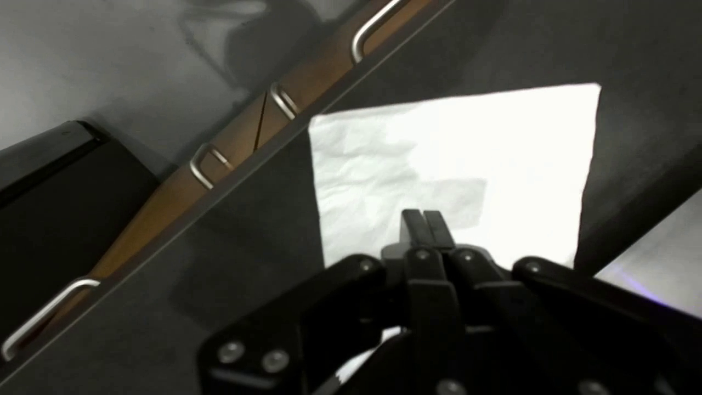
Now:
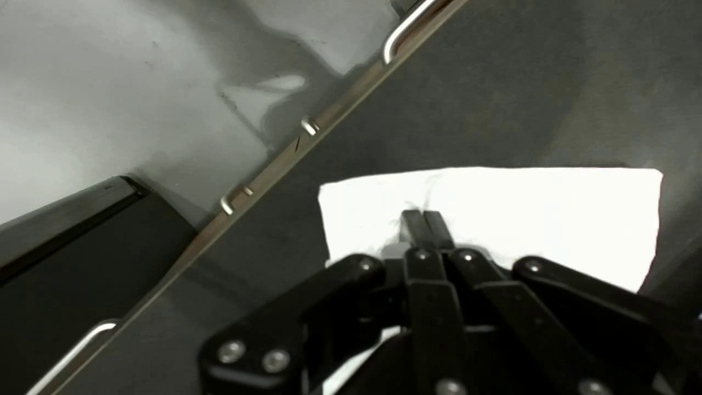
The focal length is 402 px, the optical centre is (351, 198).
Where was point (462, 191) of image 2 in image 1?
[405, 185]
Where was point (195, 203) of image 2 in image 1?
[157, 152]
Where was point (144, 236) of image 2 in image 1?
[106, 184]
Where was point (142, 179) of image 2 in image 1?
[101, 124]
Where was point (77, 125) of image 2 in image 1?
[26, 63]
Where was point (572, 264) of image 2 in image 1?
[492, 245]
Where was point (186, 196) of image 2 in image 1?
[148, 143]
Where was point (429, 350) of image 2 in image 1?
on the gripper
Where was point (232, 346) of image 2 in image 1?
on the gripper
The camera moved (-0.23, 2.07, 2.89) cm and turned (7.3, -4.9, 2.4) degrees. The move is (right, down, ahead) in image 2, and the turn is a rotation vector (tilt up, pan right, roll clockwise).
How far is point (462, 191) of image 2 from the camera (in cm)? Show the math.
Same point in image 1: (405, 185)
Lens distortion: small
Without the rotation = (405, 185) rotated by (-7.3, 4.9, -2.4) degrees = (441, 234)
Parallax in y = 234 - 191 = 43 px
Pixels from centre = 234 - 198 = 36 px
Depth = (focal length · move down - pixels from centre · move ahead) / parallax = (402 · 2.07 - 36 · 2.89) / 43 = (832.14 - 104.04) / 43 = 728.1 / 43 = 16.9 cm
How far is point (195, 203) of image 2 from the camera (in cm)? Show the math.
Same point in image 1: (157, 152)
Lens distortion: small
Without the rotation = (157, 152) rotated by (-7.3, 4.9, -2.4) degrees = (198, 211)
Parallax in y = 211 - 203 = 8 px, too small to triangulate
Depth by eye ≈ 102.5 cm
